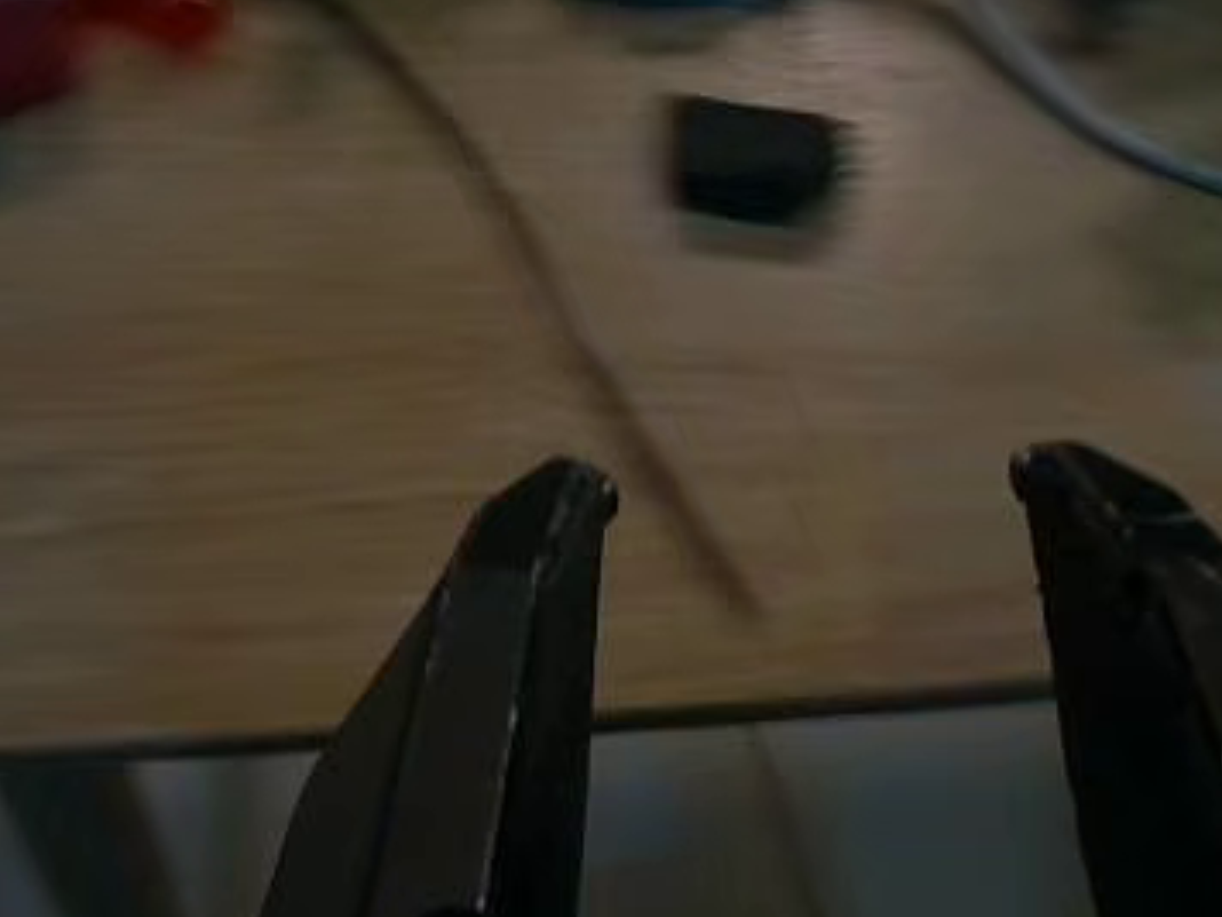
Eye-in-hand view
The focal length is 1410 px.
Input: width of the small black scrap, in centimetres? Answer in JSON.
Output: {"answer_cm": 2.0}
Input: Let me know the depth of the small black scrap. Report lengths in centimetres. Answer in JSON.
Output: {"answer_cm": 23.7}
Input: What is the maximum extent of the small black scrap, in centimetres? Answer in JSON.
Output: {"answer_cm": 3.1}
